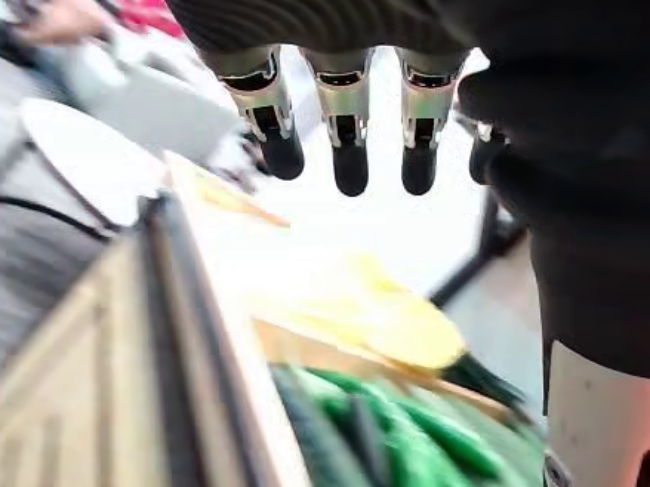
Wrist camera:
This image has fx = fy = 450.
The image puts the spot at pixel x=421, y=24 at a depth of 8.6 cm.
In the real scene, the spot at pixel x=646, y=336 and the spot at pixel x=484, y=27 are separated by 5.2 cm, point to point.
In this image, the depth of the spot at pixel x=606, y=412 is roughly 7.3 cm.
